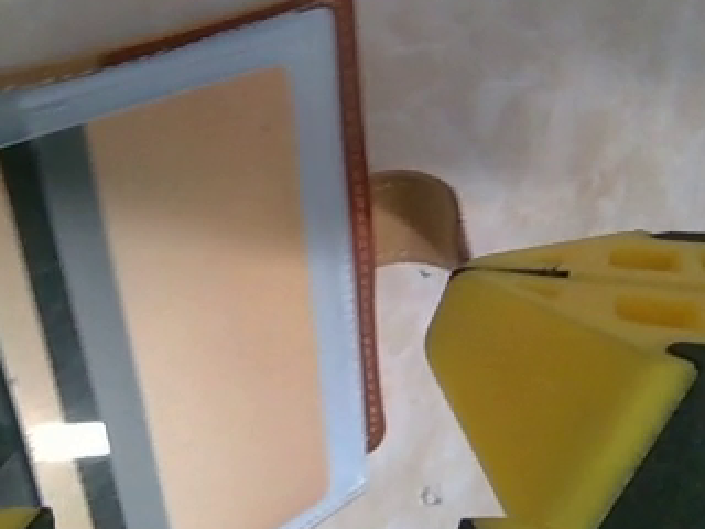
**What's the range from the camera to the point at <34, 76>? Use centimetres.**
12.0

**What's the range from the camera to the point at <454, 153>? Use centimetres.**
20.9

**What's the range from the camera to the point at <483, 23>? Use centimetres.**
20.6

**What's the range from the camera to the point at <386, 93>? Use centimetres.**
18.4

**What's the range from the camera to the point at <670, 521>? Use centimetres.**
11.0

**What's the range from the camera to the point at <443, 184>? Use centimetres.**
20.8

